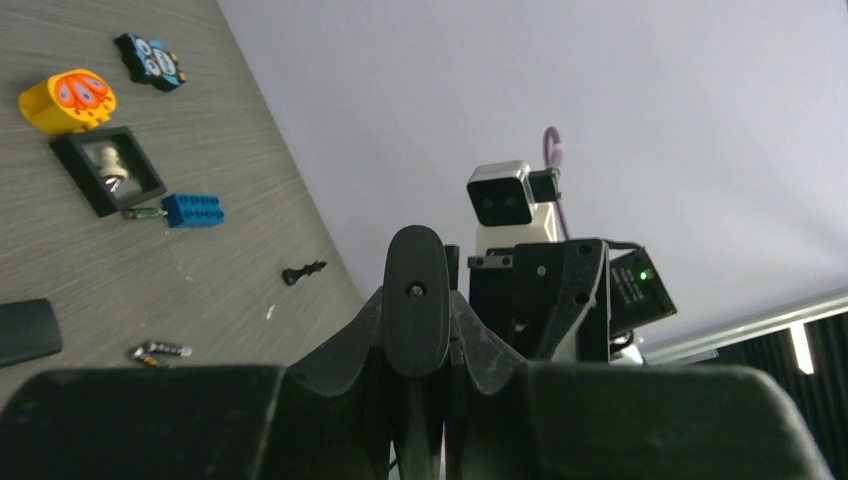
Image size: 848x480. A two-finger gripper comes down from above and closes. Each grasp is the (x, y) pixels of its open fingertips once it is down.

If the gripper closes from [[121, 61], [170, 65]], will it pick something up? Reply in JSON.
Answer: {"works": true}

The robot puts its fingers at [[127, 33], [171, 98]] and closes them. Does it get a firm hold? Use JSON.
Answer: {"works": true}

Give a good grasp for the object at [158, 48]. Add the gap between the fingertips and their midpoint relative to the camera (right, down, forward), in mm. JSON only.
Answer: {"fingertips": [[135, 32], [172, 103]], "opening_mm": 84, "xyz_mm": [-312, -200, 495]}

